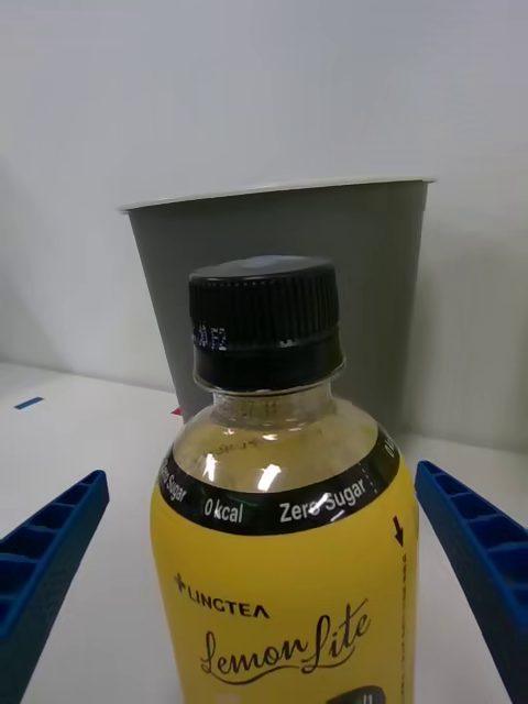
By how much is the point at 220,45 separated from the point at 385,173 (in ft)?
0.622

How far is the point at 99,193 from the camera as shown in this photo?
1.705ft

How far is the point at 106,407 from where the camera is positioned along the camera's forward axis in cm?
55.9

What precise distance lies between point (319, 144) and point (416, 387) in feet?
0.781

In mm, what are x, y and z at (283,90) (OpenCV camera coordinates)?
(18, -227, 370)

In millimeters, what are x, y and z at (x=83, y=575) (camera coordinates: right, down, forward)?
(-121, 151, 288)

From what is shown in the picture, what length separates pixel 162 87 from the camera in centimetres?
42.5

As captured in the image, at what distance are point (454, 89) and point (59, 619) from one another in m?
0.443

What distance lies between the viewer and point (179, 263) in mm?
241

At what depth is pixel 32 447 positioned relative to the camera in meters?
0.472

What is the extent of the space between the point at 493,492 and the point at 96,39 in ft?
1.856

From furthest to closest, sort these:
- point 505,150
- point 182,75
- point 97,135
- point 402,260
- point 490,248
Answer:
point 97,135
point 182,75
point 490,248
point 505,150
point 402,260

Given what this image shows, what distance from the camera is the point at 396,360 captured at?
28.8 cm

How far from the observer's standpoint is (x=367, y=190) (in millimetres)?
217

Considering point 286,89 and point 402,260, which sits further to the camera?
point 286,89

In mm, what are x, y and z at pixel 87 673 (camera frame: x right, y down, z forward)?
(-92, 168, 224)

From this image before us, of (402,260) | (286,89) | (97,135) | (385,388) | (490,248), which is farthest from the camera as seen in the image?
(97,135)

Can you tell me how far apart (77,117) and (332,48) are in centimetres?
31.0

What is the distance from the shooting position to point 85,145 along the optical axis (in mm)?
502

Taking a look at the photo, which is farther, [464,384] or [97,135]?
[97,135]

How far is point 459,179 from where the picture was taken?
33.1 cm

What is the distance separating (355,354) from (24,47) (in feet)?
1.756

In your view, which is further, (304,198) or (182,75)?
(182,75)
